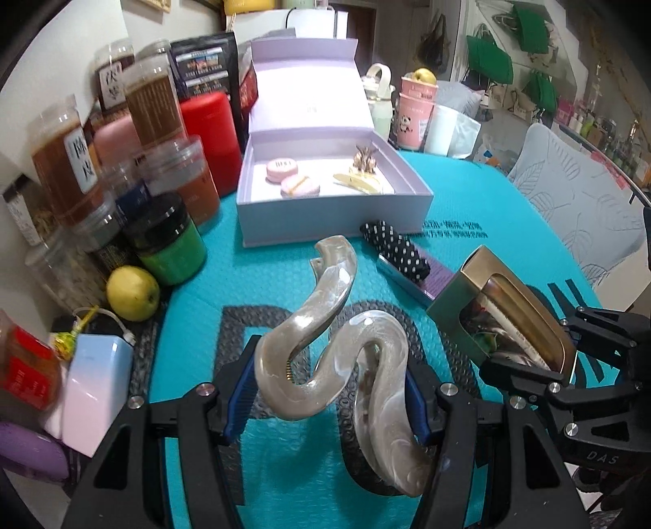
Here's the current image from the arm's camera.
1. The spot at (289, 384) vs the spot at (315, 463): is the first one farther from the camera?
No
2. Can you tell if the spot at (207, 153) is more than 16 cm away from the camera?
Yes
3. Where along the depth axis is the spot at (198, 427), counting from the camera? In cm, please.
5.8
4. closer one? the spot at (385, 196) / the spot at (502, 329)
spot at (502, 329)
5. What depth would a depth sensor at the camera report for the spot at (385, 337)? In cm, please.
9.4
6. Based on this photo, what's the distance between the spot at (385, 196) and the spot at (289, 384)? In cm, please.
22.8
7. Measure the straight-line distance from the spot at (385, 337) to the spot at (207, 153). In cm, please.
31.9
